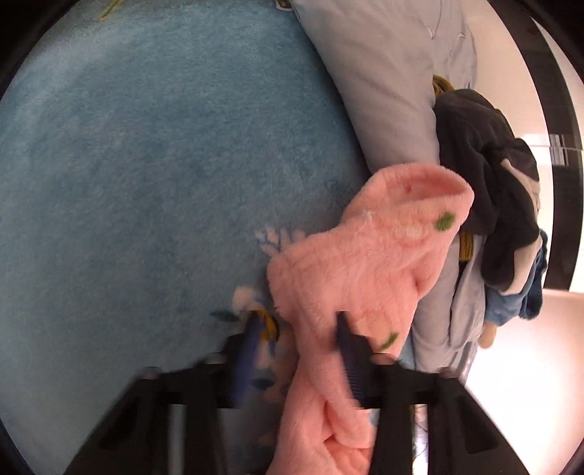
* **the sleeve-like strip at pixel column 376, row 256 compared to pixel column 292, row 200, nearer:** sleeve-like strip at pixel column 376, row 256
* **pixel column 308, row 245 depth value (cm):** 11.4
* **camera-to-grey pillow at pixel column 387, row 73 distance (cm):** 12.1
